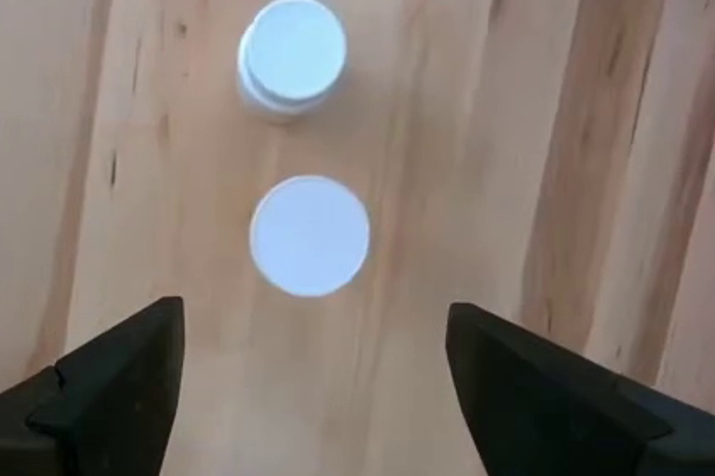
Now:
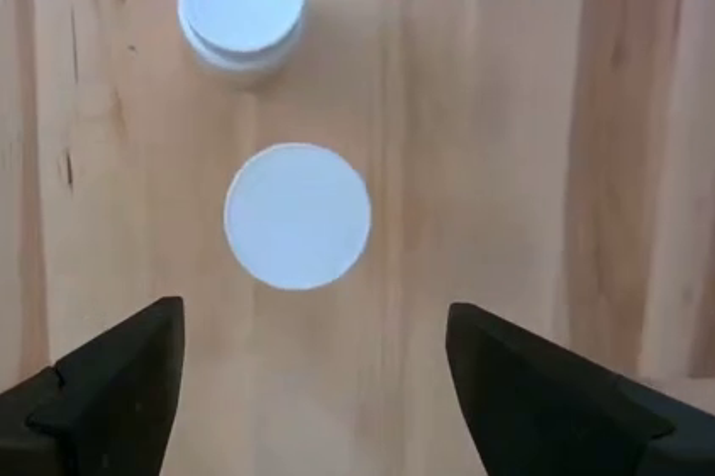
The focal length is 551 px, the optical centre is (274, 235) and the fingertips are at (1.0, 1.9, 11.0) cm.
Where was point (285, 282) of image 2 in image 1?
[297, 288]
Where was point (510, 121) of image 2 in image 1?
[491, 180]
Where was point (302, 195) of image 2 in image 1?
[319, 219]
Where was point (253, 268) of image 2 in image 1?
[270, 275]
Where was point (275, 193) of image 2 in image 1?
[298, 215]
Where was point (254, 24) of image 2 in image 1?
[301, 78]
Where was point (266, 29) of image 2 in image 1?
[309, 84]
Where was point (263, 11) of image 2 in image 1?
[309, 69]
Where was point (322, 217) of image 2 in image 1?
[333, 239]
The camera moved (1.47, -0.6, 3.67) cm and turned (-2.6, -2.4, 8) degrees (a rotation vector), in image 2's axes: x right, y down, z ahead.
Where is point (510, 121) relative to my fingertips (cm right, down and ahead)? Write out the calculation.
Same point in image 1: (491, 180)
Lens distortion: small
With the camera's turn undone = (491, 180) rotated by (2.6, 2.4, -8) degrees = (508, 121)
Shift in x = 508 − 510 = -2 px, too small to triangulate
Depth ≈ 23.0 cm
Right of the camera = (x − centre x) × depth ÷ focal length = (510 − 274) × 23.0 ÷ 551 = 9.9 cm
Down from the camera = (y − centre y) × depth ÷ focal length = (121 − 235) × 23.0 ÷ 551 = -4.8 cm
From the fingertips = (right, down, depth) − fingertips = (9.9, -4.8, 23.0) − (1.0, 1.9, 11.0) = (8.9, -6.7, 12.0) cm
Between the fingers? no
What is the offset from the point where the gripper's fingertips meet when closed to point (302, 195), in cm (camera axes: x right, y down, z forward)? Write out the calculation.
Same point in image 1: (319, 219)
Lens distortion: small
With the camera's turn undone = (319, 219) rotated by (2.6, 2.4, -8) degrees = (338, 186)
Shift in x = 338 − 302 = 36 px
Pixels from centre = 338 − 274 = 64 px
Depth = (focal length × move right − pixels from centre × move ahead) ÷ shift = (551 × 1.47 − 64 × 3.67) ÷ 36 = (809.97 − 234.88) ÷ 36 = 575.09 ÷ 36 = 16.0 cm
Right of the camera = (x − centre x) × depth ÷ focal length = (302 − 274) × 16.0 ÷ 551 = 0.8 cm
Down from the camera = (y − centre y) × depth ÷ focal length = (195 − 235) × 16.0 ÷ 551 = -1.2 cm
From the fingertips = (right, down, depth) − fingertips = (0.8, -1.2, 16.0) − (1.0, 1.9, 11.0) = (-0.2, -3.1, 5.0) cm
Between the fingers? no
